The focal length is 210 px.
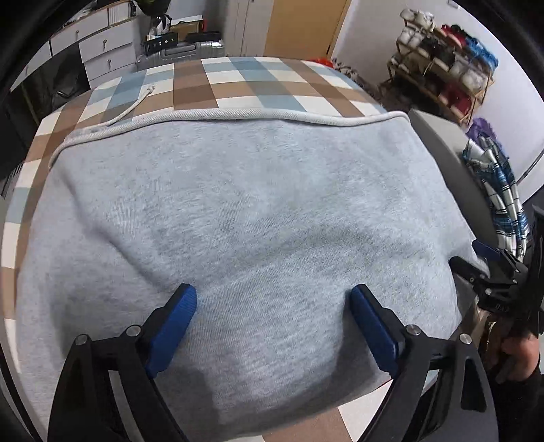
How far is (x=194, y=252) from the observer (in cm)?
11.5

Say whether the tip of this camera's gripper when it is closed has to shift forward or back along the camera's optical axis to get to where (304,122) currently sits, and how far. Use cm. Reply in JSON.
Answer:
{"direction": "forward", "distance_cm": 5.7}

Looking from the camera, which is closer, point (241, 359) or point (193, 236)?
point (241, 359)

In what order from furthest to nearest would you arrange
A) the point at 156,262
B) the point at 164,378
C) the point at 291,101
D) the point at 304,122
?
the point at 291,101, the point at 304,122, the point at 156,262, the point at 164,378

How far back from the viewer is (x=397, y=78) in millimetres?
865

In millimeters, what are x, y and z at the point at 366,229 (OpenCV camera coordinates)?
(63, -1, 133)

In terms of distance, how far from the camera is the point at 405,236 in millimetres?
140

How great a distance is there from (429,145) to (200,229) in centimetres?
40.6

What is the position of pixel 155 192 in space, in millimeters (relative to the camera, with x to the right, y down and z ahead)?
(-82, -27, 127)

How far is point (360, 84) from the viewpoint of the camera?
1.19 meters

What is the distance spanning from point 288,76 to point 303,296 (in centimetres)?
41.2

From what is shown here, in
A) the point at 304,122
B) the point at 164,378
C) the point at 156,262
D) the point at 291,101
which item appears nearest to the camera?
the point at 164,378

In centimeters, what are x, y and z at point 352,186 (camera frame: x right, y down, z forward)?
(6.3, -3.6, 15.8)

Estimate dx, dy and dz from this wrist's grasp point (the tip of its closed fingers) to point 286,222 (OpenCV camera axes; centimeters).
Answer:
(0.8, -4.0, 0.1)

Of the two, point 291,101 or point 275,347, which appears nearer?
point 275,347

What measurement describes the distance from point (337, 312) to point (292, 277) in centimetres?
3.3

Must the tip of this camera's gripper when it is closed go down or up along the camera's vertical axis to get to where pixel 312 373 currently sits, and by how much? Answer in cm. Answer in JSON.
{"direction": "down", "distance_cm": 4.0}

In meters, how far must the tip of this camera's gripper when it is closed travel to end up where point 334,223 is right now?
0.06

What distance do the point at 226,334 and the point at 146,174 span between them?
12.5 cm

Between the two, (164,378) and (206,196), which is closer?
(164,378)

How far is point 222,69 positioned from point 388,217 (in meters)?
0.40

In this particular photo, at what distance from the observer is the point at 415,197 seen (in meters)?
0.17

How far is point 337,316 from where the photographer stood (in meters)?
0.11

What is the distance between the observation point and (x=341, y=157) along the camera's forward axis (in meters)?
0.17

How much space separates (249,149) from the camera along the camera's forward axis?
0.16 metres

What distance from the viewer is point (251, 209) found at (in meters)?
0.13

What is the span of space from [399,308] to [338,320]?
0.157 feet
